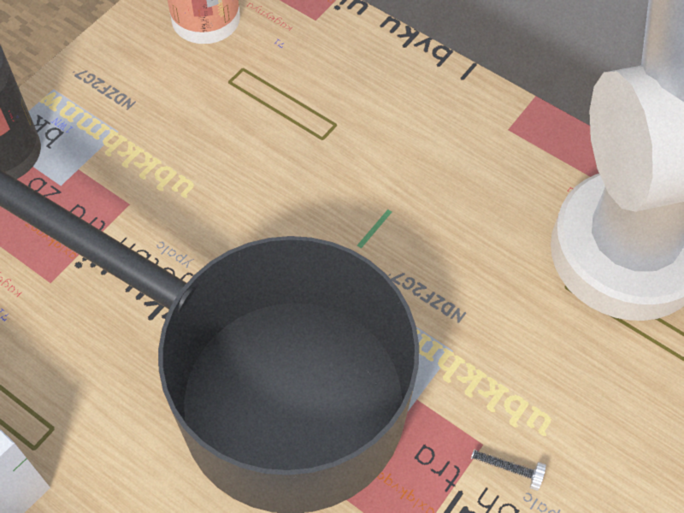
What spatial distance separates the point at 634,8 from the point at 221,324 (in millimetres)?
635

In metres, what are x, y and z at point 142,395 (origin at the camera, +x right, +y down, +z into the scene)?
(-0.147, 0.102, 0.739)

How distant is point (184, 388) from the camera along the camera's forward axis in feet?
2.398

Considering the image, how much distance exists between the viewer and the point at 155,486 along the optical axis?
706 mm

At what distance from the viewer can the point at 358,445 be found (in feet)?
2.356

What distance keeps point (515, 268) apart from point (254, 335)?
213 millimetres

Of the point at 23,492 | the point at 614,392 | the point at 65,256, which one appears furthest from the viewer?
the point at 65,256

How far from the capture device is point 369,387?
0.740 m

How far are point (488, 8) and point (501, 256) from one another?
1.819 feet

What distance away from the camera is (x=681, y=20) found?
58.5 cm

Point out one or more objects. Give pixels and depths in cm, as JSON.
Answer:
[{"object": "pot", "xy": [268, 357], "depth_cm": 75.1}]

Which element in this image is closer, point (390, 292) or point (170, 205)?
point (390, 292)

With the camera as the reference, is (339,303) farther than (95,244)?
Yes

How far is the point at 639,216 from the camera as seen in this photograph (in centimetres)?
70.0

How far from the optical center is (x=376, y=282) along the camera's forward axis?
2.286ft

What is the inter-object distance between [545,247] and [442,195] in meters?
0.094

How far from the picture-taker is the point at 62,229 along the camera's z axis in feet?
2.233

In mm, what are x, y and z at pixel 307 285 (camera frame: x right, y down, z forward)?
(-26, 22, 750)
